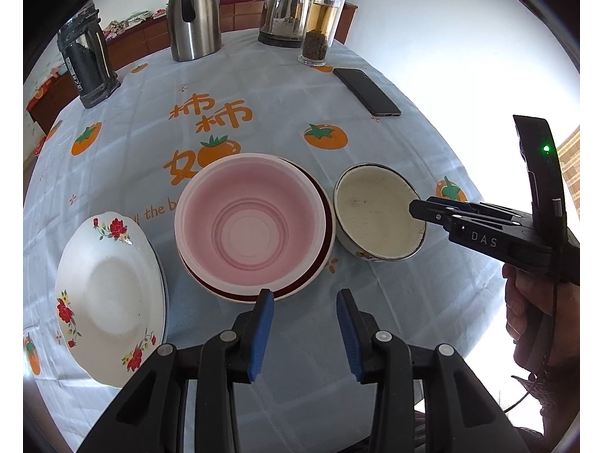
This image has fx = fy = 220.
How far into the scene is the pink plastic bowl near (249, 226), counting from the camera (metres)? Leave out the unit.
0.205

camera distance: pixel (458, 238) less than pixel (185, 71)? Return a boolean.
True

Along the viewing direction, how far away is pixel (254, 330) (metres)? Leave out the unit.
0.080

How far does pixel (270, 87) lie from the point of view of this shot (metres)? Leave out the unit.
0.318

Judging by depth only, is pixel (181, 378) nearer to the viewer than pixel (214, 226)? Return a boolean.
True

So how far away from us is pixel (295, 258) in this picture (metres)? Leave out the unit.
0.170

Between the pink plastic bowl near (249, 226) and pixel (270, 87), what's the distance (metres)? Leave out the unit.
0.269

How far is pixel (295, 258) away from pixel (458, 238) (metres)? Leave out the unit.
0.126

